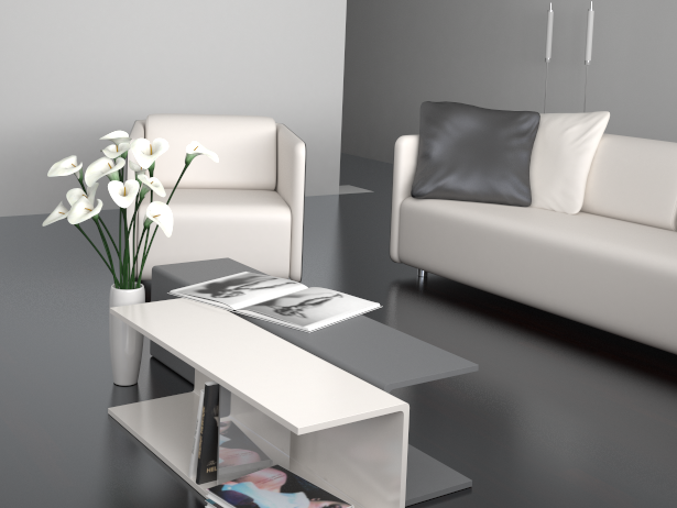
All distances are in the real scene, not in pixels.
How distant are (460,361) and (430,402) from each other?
2.03 ft

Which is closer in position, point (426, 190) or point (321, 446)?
point (321, 446)

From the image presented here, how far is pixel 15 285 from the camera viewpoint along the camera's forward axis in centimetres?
415

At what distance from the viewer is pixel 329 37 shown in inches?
258

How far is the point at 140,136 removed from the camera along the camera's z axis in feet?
13.8

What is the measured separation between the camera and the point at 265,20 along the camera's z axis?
6257 millimetres

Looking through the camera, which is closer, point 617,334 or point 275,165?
point 617,334

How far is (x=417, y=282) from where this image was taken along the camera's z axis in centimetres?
455

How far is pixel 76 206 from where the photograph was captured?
2.73 metres

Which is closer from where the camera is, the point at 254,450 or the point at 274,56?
the point at 254,450

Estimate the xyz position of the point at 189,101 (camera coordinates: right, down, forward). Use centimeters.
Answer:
(-95, -97, 608)

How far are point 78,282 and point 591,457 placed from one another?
2388 millimetres

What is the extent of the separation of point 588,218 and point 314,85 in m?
2.81

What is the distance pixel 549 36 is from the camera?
6670 millimetres

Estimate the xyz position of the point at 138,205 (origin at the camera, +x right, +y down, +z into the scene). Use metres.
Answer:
(-0.60, -0.15, 2.88)

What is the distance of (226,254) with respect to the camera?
4110 millimetres

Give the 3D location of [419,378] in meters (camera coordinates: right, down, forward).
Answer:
(0.19, 0.29, 2.38)

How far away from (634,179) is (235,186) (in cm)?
180

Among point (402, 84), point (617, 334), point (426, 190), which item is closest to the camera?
point (617, 334)

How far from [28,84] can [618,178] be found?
3.31 meters

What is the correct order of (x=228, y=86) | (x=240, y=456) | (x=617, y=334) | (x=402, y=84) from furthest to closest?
(x=402, y=84) > (x=228, y=86) > (x=617, y=334) > (x=240, y=456)

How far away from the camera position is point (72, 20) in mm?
5533

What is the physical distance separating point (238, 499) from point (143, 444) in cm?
48
